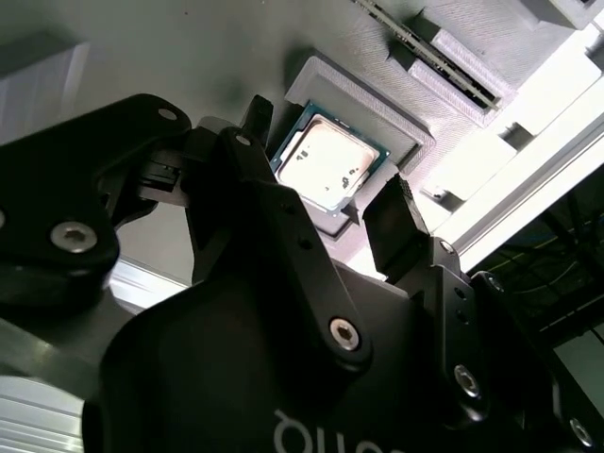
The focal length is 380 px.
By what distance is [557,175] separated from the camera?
0.556ft

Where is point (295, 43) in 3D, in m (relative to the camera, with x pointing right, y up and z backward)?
(-0.001, 0.064, -0.132)

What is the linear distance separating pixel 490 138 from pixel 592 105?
40 mm

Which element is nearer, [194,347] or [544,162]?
[194,347]

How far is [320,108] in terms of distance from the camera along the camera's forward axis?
0.135 m

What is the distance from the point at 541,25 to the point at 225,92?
4.50 inches

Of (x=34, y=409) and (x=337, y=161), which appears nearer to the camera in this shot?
(x=337, y=161)

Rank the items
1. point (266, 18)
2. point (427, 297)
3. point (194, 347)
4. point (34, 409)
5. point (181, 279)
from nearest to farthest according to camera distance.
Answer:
1. point (194, 347)
2. point (427, 297)
3. point (266, 18)
4. point (181, 279)
5. point (34, 409)

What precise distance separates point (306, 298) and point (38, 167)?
56 millimetres

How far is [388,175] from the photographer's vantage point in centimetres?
15.7

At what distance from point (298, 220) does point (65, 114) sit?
11.6 centimetres

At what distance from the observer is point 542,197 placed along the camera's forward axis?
17.7cm

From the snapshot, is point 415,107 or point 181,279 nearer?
point 415,107

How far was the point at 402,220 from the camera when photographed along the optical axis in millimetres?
137

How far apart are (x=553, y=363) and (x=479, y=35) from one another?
0.108 metres

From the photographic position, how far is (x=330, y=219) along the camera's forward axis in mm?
167

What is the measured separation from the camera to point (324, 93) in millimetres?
133

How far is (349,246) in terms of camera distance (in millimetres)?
189

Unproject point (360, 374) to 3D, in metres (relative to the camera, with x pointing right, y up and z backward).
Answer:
(0.011, -0.026, -0.066)

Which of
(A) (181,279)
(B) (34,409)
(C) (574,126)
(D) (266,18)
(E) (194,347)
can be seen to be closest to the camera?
(E) (194,347)

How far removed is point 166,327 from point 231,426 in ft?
0.064

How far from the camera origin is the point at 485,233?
191 mm

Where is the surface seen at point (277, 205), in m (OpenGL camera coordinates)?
(-0.005, 0.005, -0.092)
